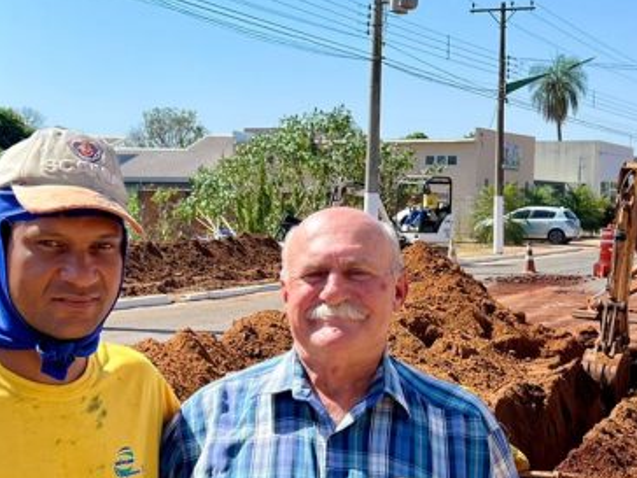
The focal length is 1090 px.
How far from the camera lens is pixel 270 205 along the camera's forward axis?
1172 inches

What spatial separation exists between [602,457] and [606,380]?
2.90 meters

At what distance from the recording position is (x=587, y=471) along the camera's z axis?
24.4 feet

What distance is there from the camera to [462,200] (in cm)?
5508

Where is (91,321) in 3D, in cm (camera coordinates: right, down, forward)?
(-38, 14, 180)

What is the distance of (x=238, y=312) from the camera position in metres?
17.5

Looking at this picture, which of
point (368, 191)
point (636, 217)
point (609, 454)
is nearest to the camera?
point (609, 454)

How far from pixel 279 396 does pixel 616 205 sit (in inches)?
387

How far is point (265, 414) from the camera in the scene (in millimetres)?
2000

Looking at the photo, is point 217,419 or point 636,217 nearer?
point 217,419

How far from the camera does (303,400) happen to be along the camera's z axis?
1994 millimetres

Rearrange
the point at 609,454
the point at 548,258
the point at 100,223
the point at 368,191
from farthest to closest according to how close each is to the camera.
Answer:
the point at 548,258, the point at 368,191, the point at 609,454, the point at 100,223

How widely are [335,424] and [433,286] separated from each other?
38.3 ft

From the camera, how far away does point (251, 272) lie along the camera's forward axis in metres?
23.3

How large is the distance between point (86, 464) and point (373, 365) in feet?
1.88

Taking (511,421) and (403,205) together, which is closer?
(511,421)

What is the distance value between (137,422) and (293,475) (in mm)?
292

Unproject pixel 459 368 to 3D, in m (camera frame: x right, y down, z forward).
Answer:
(1.15, 1.06, 8.83)

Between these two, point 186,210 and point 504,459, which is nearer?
point 504,459

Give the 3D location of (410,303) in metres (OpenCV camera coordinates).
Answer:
(1.01, 0.71, 11.88)

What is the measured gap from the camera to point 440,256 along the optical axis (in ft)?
53.5

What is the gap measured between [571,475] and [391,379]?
5.76 metres

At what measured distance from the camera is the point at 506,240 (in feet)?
139
